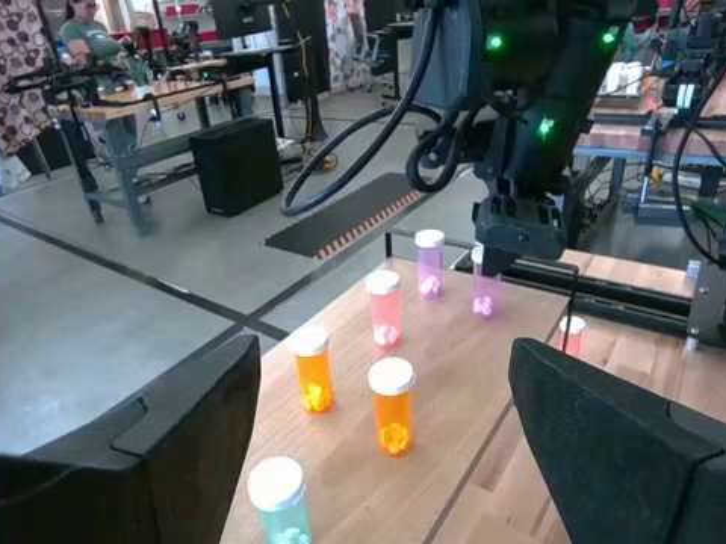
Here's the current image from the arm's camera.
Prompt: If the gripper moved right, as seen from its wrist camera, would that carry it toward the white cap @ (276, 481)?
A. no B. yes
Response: A

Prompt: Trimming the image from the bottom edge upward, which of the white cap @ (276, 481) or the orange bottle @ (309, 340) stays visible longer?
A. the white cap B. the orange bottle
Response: B

